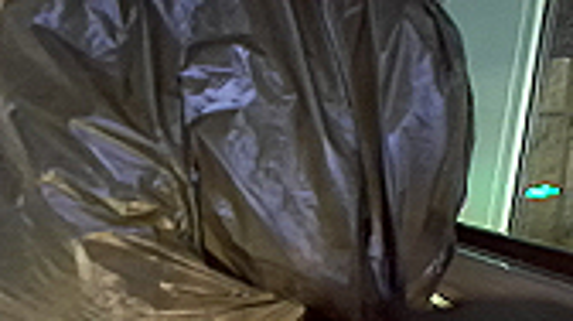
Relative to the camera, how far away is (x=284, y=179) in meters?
0.13

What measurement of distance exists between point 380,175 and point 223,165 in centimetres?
6.7

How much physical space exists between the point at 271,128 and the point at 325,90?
1.11 inches

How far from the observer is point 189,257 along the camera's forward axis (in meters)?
0.14

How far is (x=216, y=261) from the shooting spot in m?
0.14

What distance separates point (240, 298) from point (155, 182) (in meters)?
0.07

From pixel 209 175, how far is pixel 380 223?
3.03 inches

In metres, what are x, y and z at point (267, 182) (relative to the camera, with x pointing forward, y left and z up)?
(0.133, 0.008, -0.009)

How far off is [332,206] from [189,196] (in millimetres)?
66

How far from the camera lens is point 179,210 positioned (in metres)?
0.14

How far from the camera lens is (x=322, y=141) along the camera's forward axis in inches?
5.09

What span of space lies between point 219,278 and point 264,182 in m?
0.05

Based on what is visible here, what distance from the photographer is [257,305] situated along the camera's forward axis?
0.442 ft

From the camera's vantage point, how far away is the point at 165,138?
0.14 meters

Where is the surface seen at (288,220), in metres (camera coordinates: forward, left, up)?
(0.131, -0.001, -0.025)

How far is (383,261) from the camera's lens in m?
0.13

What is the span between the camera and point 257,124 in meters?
0.14

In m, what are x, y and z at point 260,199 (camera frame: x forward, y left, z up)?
(0.133, 0.011, -0.017)
